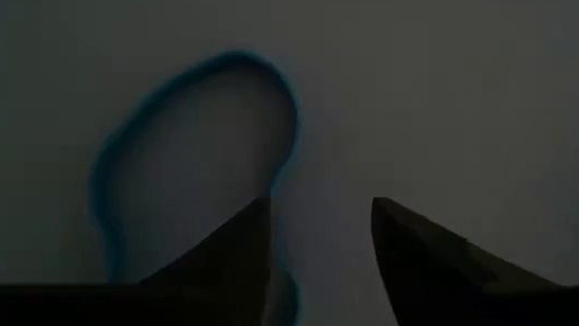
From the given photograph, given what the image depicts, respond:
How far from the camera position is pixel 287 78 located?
0.132m

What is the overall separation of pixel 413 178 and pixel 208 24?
0.097 meters

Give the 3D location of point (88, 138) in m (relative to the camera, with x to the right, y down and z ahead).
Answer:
(-0.069, -0.009, 0.123)

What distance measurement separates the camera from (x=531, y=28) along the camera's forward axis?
147mm

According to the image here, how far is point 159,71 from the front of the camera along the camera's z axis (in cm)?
12.5

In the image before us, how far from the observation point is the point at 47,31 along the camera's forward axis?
119mm

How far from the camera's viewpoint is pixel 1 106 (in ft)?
0.389

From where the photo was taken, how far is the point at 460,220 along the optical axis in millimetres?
148

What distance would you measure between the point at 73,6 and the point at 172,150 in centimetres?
5.9

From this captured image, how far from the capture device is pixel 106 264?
127mm

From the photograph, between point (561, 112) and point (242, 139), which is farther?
point (561, 112)

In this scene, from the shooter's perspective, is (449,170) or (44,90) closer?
(44,90)

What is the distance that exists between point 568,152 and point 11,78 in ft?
0.717

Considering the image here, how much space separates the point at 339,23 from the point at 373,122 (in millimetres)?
40

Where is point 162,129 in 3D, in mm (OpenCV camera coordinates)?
(-45, -12, 127)

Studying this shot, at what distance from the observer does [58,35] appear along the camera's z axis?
0.120 meters

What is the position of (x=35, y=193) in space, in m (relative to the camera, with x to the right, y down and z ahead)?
(-0.087, 0.010, 0.122)

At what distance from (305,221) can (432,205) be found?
0.052 meters

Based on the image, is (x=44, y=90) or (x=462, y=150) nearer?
(x=44, y=90)

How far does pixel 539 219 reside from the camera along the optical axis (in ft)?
0.504

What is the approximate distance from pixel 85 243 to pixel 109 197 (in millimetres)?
18
